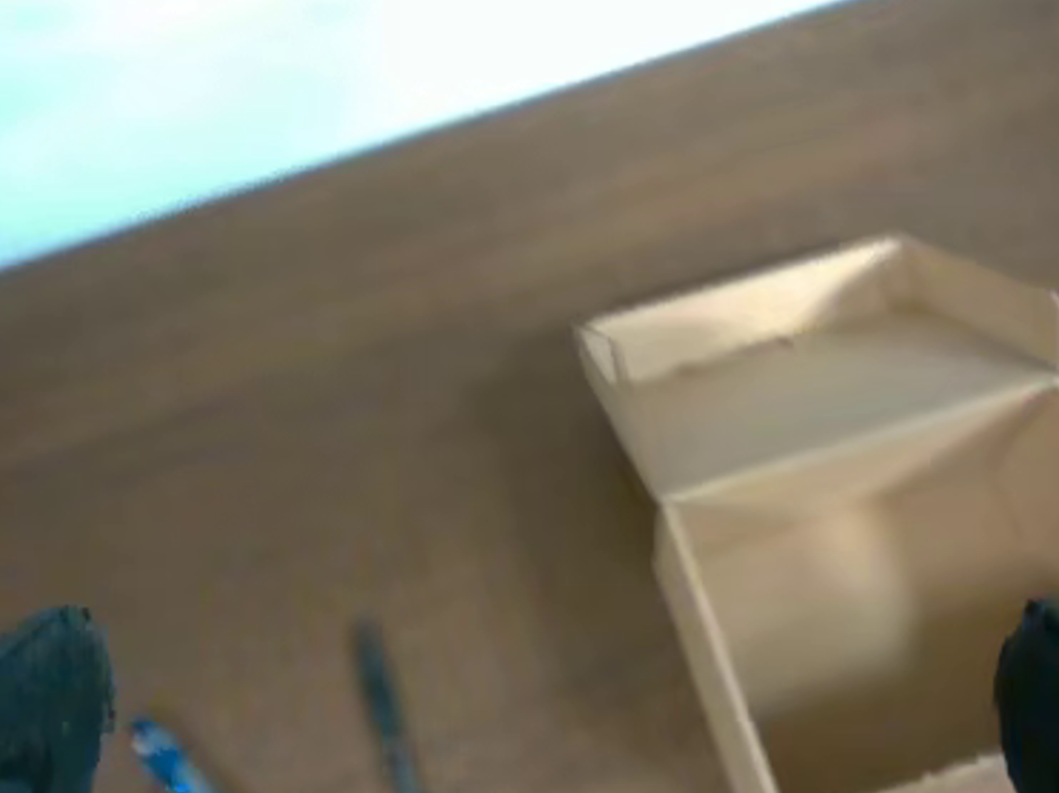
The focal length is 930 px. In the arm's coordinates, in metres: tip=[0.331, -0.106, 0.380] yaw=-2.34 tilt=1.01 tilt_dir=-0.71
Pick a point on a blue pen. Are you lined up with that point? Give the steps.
Blue pen: at (155, 748)
Spot straight below the gripper: below the image
Error right in the image ≈ -0.233 m
Error up in the image ≈ 0.036 m
Image right, in the arm's axes = (cos(yaw), sin(yaw)) = (cos(-2.34), sin(-2.34)) = (-0.696, -0.718)
Image up, in the arm's axes = (-sin(yaw), cos(yaw)) = (0.718, -0.696)
Move = error right × image right + error up × image up = -0.233 × (-0.696, -0.718) + 0.036 × (0.718, -0.696) = (0.188, 0.142) m
Goal = tip + move = (0.331, -0.106) + (0.188, 0.142) = (0.519, 0.036) m
Length of the move = √(0.188² + 0.142²) = 0.236 m
Lined up (within 0.02 m)? 0.236 ≥ 0.02, so no
